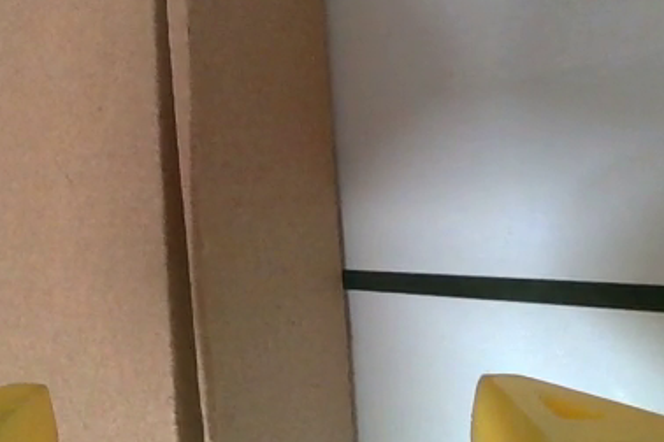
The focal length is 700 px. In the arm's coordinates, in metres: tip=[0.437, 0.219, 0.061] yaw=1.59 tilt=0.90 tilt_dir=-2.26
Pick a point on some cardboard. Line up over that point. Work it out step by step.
Cardboard: at (76, 139)
Spot straight below the gripper: (436, 357)
Gap right in the image ≈ -0.052 m
Gap up in the image ≈ 0.042 m
Image right, in the arm's axes = (cos(yaw), sin(yaw)) = (cos(1.59), sin(1.59)) = (-0.019, 1.000)
Image up, in the arm's axes = (-sin(yaw), cos(yaw)) = (-1.000, -0.019)
Move = gap right × image right + gap up × image up = -0.052 × (-0.019, 1.000) + 0.042 × (-1.000, -0.019) = (-0.041, -0.053) m
Goal = tip + move = (0.437, 0.219) + (-0.041, -0.053) = (0.396, 0.166) m
Length of the move = √((-0.041)² + (-0.053)²) = 0.067 m
Lined up to begin with (within 0.02 m)? 0.067 ≥ 0.02, so no
